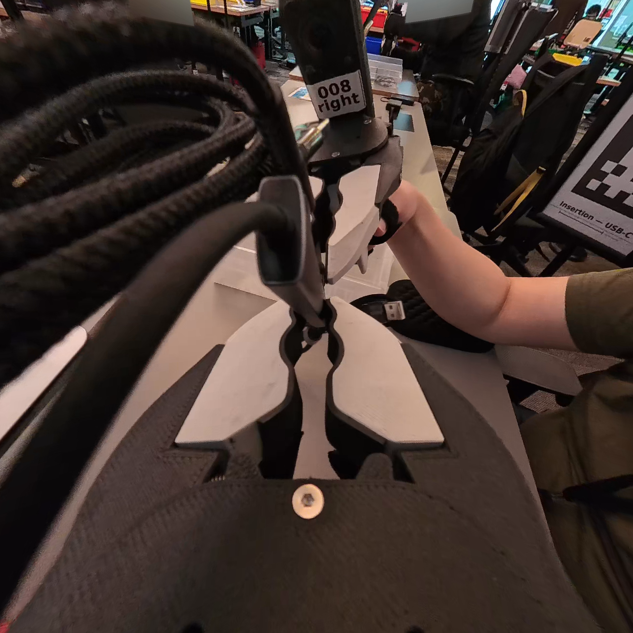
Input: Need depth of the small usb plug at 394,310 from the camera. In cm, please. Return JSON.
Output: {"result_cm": 19.7}
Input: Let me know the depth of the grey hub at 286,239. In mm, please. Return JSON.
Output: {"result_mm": 59}
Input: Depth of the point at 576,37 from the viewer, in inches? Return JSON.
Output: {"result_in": 132.2}
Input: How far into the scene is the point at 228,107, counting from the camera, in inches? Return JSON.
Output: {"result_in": 3.1}
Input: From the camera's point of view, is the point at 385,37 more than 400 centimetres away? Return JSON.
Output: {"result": false}
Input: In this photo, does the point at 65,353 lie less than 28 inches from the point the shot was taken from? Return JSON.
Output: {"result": true}
